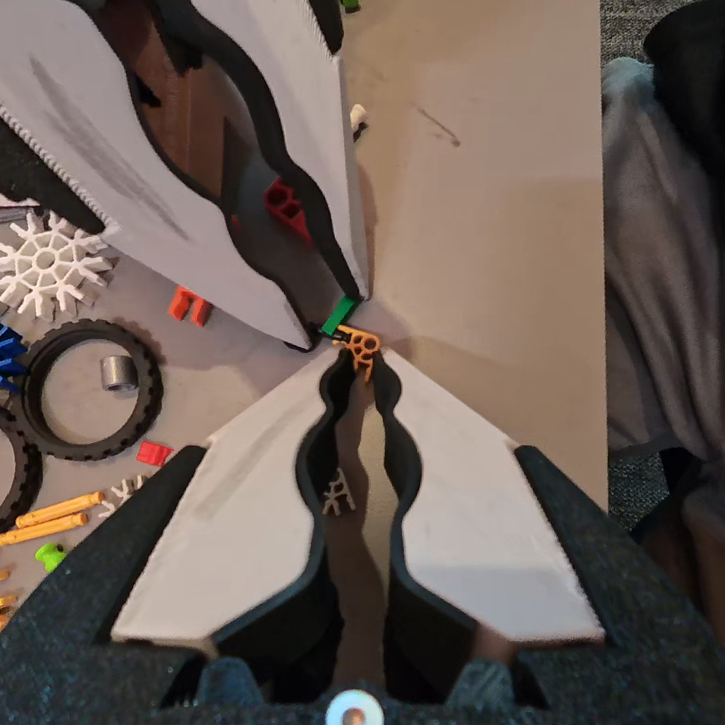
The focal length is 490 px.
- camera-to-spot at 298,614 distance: 2.6 in
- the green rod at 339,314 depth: 6.1 in
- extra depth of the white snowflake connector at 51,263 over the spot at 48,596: 4.1 in
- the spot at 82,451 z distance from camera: 5.7 in
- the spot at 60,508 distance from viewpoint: 5.6 in
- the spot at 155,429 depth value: 6.0 in
